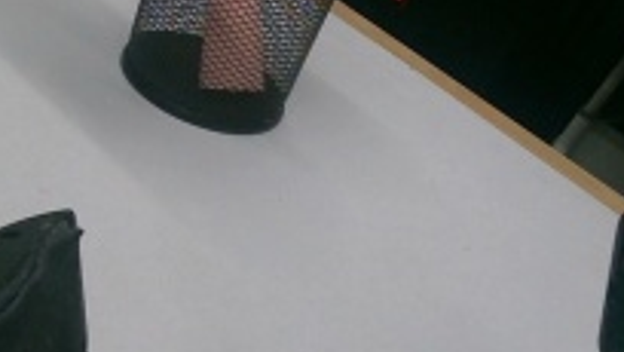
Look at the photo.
the surface at (442, 50) distance from the surface at (594, 32): 16.0 in
measured depth of the surface at (594, 32): 62.7 in
distant one of the surface at (442, 50), the surface at (503, 249): The surface at (442, 50)
distant one of the surface at (26, 270), the surface at (445, 38): The surface at (445, 38)
which farther the surface at (481, 267) or the surface at (218, 344): The surface at (481, 267)
